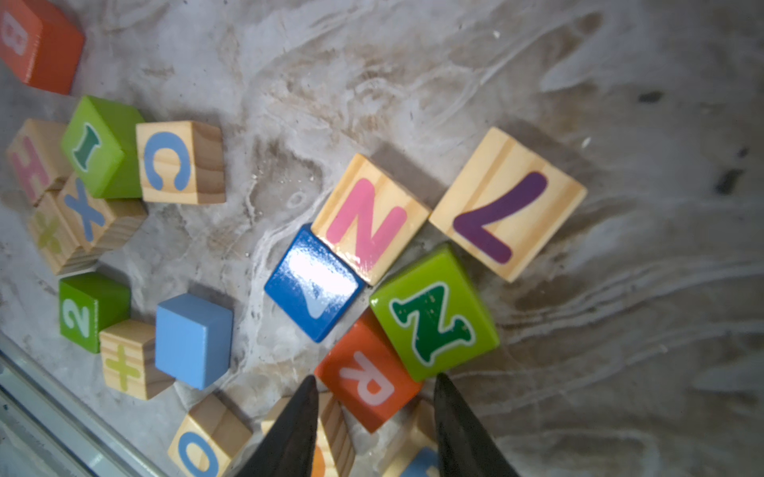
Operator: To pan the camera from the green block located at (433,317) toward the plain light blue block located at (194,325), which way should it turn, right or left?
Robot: left
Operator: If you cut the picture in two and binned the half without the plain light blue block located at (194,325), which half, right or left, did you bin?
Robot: right
